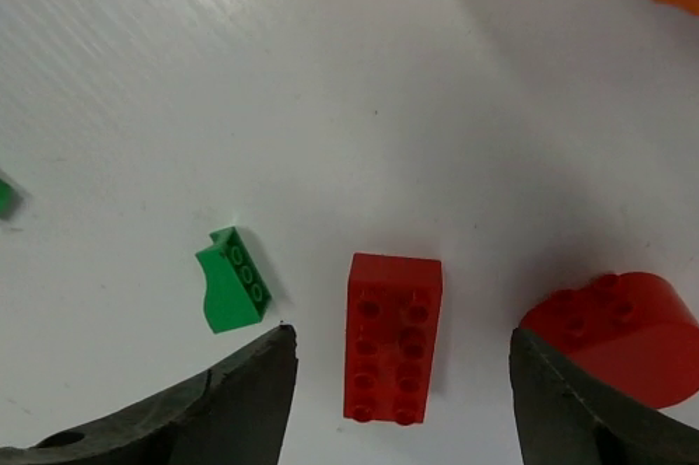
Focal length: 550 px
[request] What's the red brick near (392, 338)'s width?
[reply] about 3.1 centimeters
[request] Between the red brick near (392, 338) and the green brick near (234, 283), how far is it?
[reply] about 5.7 centimeters
